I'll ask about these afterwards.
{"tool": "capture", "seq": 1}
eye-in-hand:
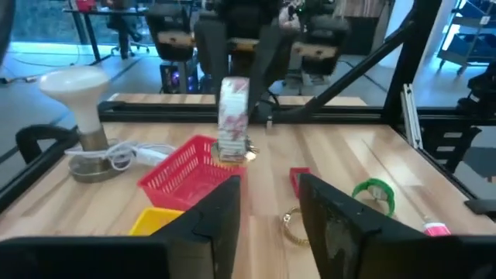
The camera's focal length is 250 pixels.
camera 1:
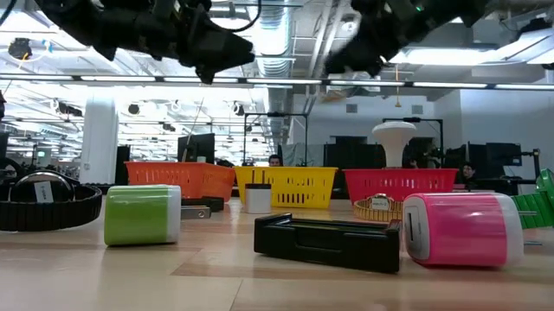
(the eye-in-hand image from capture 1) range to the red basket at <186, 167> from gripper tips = 342 millimetres
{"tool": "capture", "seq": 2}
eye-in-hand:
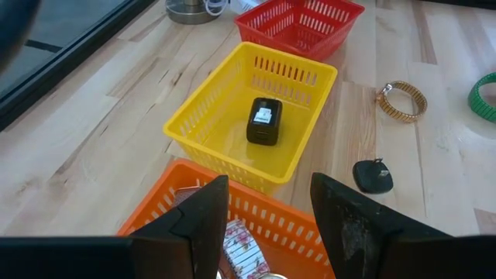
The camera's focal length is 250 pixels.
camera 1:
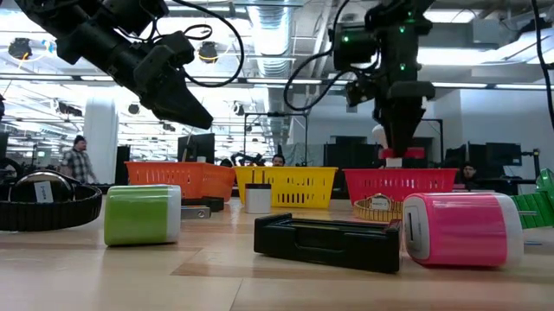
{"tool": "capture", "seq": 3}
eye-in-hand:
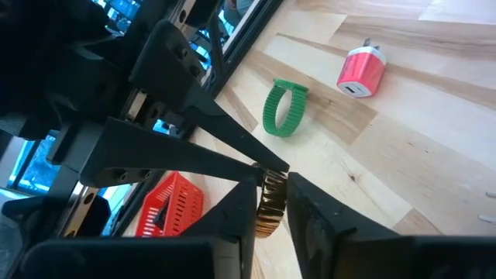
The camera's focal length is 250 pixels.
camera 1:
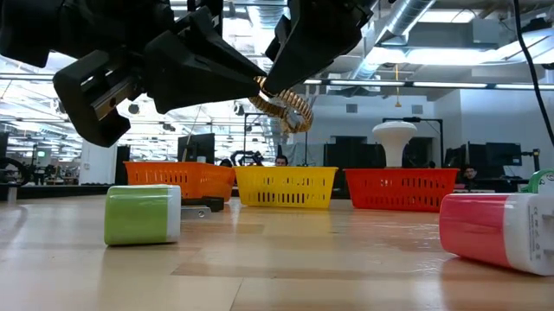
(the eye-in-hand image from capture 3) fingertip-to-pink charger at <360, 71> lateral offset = 84 millimetres right
